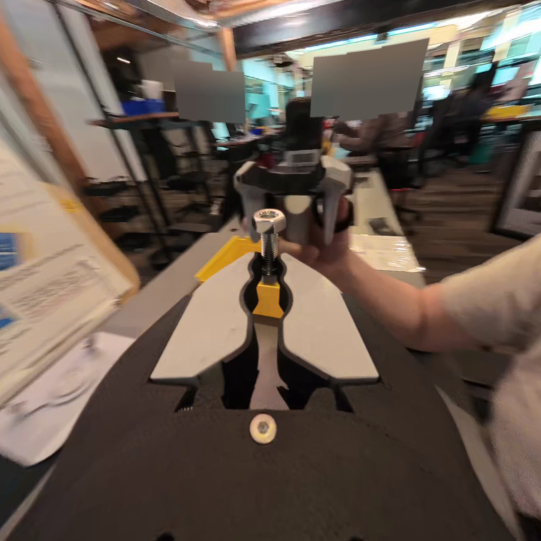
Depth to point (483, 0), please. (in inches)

155.2 inches or so.

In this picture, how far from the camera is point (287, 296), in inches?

Maybe 3.8 inches.

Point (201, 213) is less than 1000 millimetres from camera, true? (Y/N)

N.

